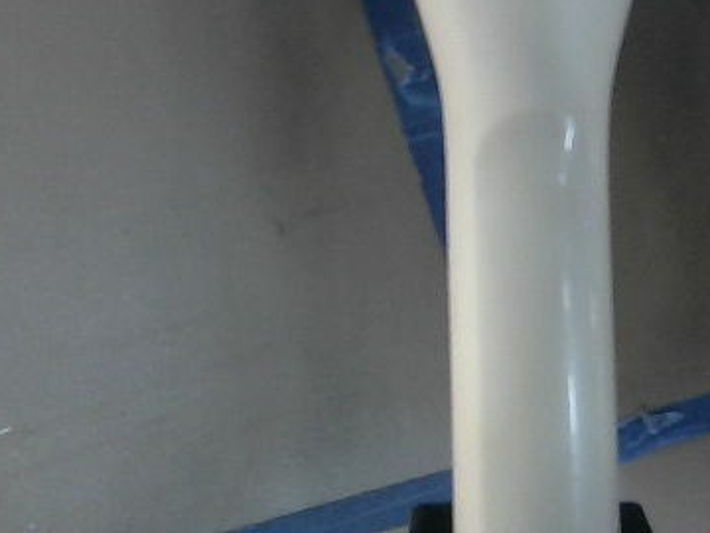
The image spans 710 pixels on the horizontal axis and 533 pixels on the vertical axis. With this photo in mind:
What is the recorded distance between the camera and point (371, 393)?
20.3cm

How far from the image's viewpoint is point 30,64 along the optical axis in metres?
0.200

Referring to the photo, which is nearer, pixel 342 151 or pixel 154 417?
pixel 342 151

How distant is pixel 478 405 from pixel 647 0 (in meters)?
0.098

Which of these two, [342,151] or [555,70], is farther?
[342,151]

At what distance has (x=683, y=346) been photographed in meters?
0.189

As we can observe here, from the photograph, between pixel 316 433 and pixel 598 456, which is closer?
pixel 598 456

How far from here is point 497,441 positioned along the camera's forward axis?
12.2cm

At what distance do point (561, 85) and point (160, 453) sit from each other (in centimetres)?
13.7

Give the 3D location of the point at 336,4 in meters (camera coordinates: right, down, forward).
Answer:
(-0.004, -0.053, 0.186)

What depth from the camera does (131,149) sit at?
0.657 ft

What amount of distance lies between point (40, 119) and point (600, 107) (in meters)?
0.128

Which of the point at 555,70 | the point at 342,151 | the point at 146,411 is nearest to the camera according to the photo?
the point at 555,70

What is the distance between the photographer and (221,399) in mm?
210

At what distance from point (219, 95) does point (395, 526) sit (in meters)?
0.103

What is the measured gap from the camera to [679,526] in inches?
7.81

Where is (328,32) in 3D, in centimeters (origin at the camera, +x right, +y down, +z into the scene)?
(-0.5, -4.8, 18.8)

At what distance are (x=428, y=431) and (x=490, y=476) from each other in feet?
0.265

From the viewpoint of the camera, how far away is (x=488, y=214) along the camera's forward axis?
0.120m

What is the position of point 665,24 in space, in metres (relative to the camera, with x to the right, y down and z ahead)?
(0.062, -0.048, 0.176)

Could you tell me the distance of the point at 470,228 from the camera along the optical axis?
12.2 cm

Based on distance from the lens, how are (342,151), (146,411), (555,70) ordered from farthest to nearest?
(146,411) > (342,151) > (555,70)
